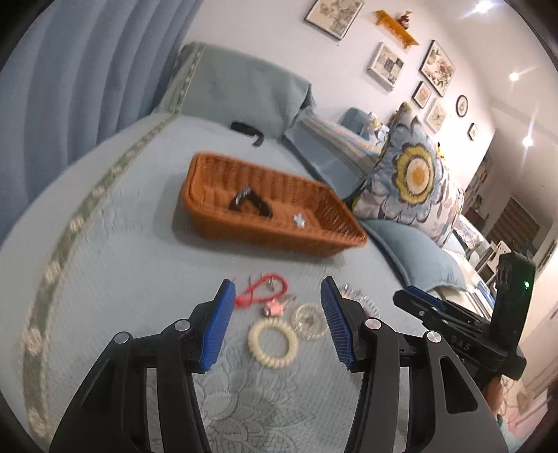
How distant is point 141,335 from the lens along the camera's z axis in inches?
5.72

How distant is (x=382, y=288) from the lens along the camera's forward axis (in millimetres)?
370

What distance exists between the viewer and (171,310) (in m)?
0.180

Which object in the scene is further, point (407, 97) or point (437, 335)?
point (407, 97)

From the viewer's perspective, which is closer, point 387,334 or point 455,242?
point 387,334

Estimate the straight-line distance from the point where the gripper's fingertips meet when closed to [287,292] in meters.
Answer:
0.140

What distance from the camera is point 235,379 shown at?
6.07 inches

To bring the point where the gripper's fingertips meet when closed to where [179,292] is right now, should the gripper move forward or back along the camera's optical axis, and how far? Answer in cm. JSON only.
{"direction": "forward", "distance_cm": 7.0}

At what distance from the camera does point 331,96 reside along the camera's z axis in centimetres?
127.9

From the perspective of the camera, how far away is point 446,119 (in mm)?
1538

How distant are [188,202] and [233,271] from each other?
98 mm

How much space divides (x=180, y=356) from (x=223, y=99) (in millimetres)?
1221

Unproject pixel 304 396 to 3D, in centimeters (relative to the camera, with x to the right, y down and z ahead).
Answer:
(2.5, 16.1, 16.1)

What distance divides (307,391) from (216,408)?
0.297ft

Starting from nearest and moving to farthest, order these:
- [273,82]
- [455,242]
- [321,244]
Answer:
[321,244] < [273,82] < [455,242]

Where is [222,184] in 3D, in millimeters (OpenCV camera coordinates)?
(-105, -87, 384)

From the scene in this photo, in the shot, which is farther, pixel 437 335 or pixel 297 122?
pixel 297 122

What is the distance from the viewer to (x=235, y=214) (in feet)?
0.795

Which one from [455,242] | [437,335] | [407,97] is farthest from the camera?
[455,242]

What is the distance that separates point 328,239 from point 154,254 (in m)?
0.225

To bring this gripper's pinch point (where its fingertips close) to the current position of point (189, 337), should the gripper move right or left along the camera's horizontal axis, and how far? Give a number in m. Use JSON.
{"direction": "left", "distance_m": 0.034}

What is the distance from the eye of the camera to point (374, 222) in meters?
0.573

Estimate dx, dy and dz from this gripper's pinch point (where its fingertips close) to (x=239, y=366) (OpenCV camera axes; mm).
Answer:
(-36, 90, 35)

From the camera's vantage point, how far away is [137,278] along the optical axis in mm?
187

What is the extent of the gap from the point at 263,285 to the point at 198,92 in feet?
3.675

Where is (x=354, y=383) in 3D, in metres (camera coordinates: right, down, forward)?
(0.086, 0.174, 0.187)

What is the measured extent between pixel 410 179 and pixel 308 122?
73.7 cm
